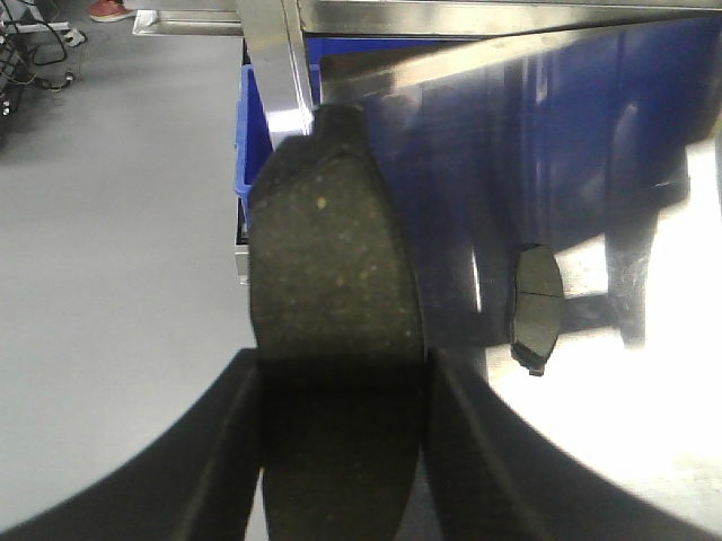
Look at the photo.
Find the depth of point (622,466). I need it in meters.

0.35 m

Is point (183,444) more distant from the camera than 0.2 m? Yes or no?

no

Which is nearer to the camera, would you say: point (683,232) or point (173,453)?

point (173,453)

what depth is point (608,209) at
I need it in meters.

0.48 m

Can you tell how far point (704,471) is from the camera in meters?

0.34 m

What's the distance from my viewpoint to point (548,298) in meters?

0.42 m

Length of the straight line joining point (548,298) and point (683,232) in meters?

0.14 m

